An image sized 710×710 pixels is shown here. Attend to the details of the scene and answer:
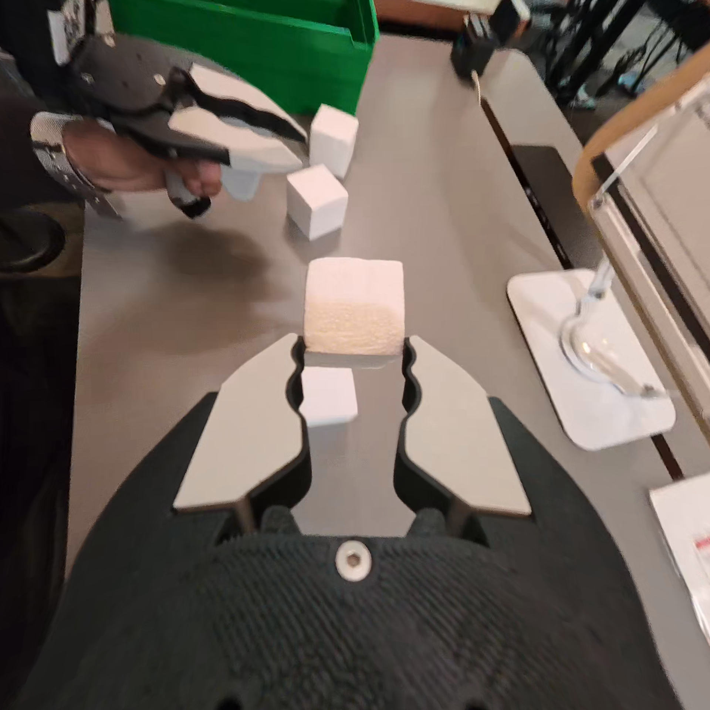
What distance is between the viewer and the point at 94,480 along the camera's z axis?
0.24 meters

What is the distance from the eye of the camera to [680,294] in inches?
8.72

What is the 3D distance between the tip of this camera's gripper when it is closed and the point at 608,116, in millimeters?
2990

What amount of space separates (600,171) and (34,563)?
60.9 centimetres

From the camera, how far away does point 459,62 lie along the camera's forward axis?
0.53 metres

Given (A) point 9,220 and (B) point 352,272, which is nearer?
(B) point 352,272

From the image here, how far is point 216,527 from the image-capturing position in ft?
0.19

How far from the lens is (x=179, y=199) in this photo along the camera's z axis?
0.29 m

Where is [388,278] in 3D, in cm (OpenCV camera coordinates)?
(1.7, -3.8, 14.8)

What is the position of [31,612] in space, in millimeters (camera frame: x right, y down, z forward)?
(-279, 222, 257)

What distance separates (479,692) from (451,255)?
0.41 m

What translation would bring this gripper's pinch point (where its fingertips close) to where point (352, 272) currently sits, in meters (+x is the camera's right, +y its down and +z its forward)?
(-0.001, -0.033, 0.001)

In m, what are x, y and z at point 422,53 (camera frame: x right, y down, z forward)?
(0.123, -0.552, 0.544)

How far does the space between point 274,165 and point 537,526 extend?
271 millimetres

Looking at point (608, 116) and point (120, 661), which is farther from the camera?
point (608, 116)

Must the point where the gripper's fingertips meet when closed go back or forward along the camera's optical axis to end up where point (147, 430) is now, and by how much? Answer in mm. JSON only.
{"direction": "forward", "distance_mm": 111}

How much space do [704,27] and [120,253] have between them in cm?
208.8

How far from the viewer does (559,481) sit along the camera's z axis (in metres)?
0.07

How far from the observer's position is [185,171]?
24.5 cm

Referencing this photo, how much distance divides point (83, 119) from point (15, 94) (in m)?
0.05

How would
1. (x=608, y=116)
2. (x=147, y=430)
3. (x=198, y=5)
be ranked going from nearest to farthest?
(x=147, y=430) → (x=198, y=5) → (x=608, y=116)

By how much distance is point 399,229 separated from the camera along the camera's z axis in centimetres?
39.0

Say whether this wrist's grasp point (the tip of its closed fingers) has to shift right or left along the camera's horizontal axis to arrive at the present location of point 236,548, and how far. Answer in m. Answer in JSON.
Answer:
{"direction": "left", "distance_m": 0.020}

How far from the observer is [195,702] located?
3.7 cm

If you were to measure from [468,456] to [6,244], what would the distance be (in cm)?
147.1

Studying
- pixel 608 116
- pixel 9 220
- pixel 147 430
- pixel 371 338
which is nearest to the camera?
pixel 371 338

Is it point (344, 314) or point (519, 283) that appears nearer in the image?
point (344, 314)
